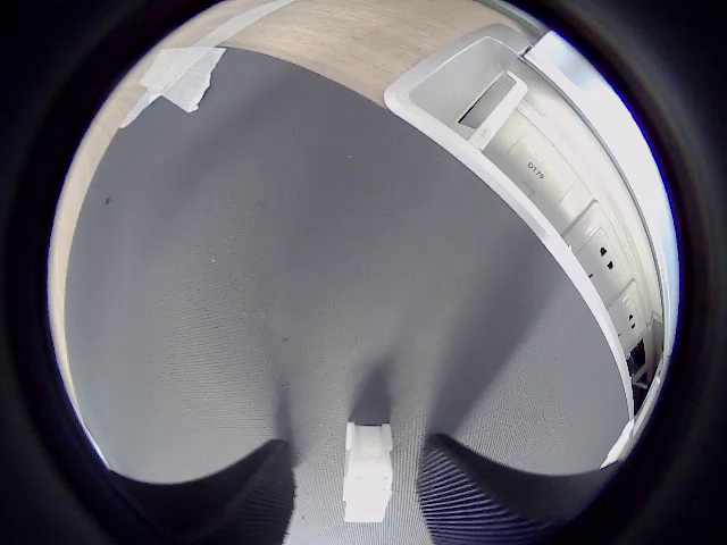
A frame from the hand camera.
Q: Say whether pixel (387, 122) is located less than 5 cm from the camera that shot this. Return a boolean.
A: false
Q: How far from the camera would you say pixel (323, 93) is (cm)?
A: It's about 7.2 cm away.
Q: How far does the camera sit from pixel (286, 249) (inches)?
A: Pixel (286, 249) sits about 2.9 in away.
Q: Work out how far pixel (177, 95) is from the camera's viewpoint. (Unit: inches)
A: Approximately 2.7 in.
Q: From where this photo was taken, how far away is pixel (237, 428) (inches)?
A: I'd estimate 3.0 in.
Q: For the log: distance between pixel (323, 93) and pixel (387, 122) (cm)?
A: Somewhere around 2.0 cm.
